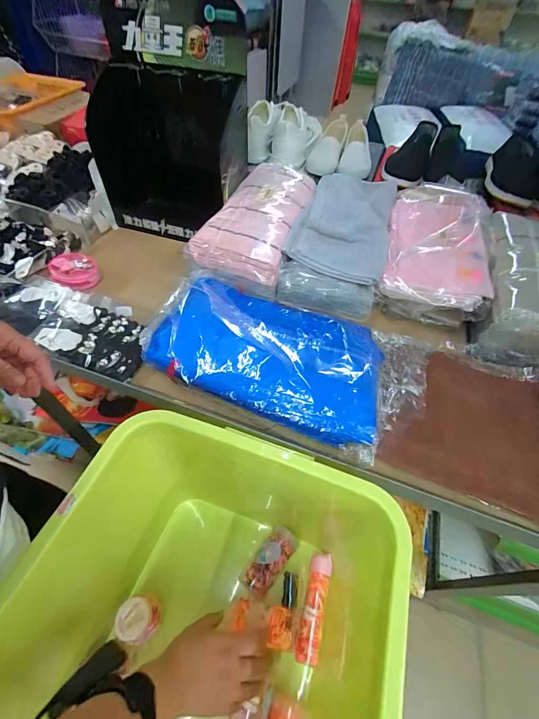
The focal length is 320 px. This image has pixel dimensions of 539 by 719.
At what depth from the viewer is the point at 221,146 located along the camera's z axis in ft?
2.440

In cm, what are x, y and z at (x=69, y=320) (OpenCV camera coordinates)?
(-34.9, -6.8, 55.3)

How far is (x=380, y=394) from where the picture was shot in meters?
0.474

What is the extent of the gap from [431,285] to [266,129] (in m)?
0.559

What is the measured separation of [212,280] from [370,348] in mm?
298

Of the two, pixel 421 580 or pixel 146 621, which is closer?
pixel 146 621

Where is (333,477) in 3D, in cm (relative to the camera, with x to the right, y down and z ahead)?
(8.2, 15.0, 40.1)

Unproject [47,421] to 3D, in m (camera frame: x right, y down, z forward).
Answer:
(-0.696, 0.195, 0.990)

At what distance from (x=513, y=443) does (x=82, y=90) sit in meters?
1.487

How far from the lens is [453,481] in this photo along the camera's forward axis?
426 mm

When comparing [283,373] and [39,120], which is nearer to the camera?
[283,373]

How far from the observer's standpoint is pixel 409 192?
67.1 cm

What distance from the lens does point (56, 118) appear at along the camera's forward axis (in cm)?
95.5

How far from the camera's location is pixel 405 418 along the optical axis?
451 millimetres

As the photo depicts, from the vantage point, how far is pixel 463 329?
22.75 inches

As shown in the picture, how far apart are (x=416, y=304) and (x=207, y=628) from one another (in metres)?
0.588

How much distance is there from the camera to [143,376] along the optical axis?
523 mm

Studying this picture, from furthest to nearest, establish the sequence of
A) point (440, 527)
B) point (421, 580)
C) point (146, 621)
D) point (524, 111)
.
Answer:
1. point (524, 111)
2. point (440, 527)
3. point (421, 580)
4. point (146, 621)

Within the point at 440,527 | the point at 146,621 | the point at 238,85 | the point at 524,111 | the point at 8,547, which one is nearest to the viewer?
the point at 8,547

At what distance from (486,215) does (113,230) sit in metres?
0.830

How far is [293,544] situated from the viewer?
56.9 cm

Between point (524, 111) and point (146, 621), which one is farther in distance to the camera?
point (524, 111)

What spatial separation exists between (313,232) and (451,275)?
10.21 inches
